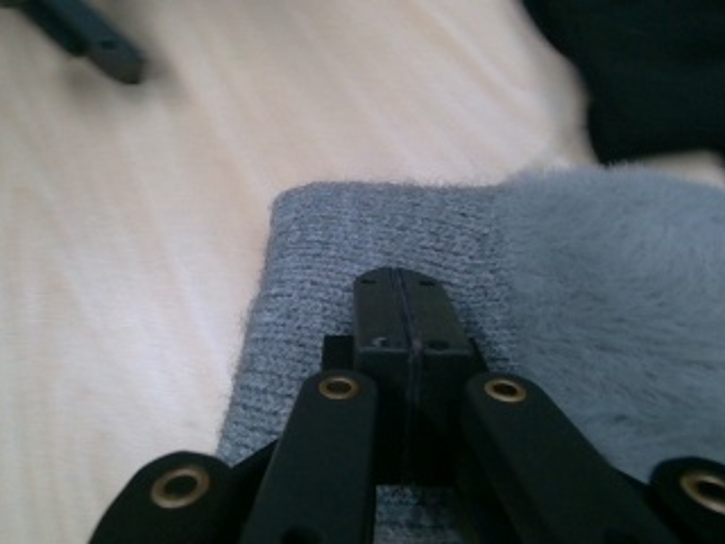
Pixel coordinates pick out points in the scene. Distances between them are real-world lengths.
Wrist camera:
distance the spot at pixel 644,318 to the spot at pixel 372,400 = 6.5 cm
depth separation the spot at pixel 372,400 to the spot at pixel 705,205 = 6.1 cm
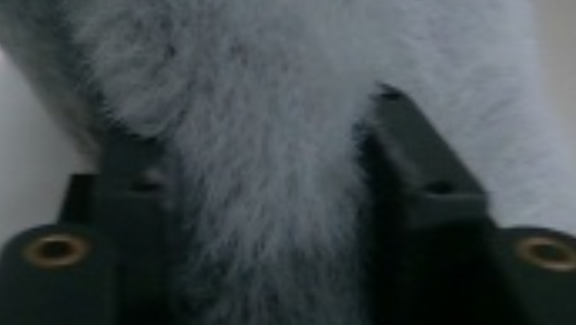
distance the spot at pixel 199,303 to the spot at pixel 212,182 = 1.5 cm
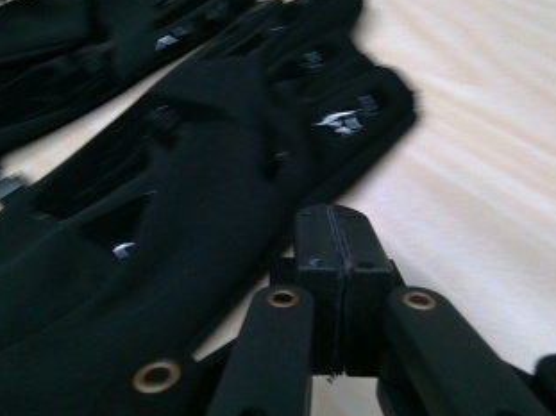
distance the spot at pixel 90,65 to the spot at pixel 547,249 = 20.9 cm
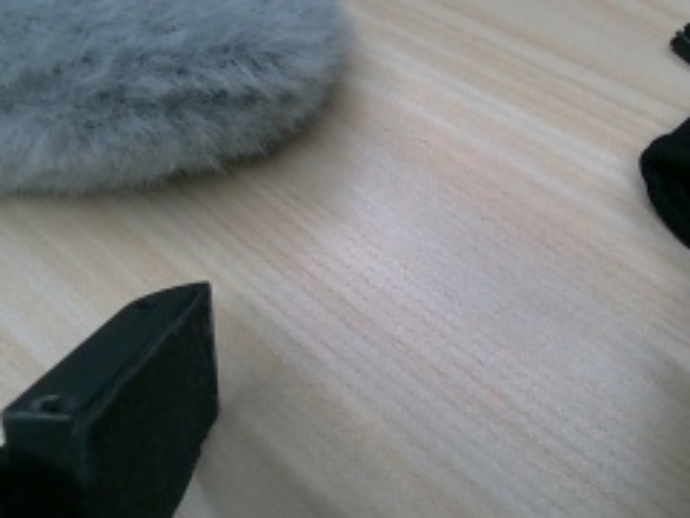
distance the spot at pixel 493,299 to the spot at pixel 462,267 = 0.8 cm
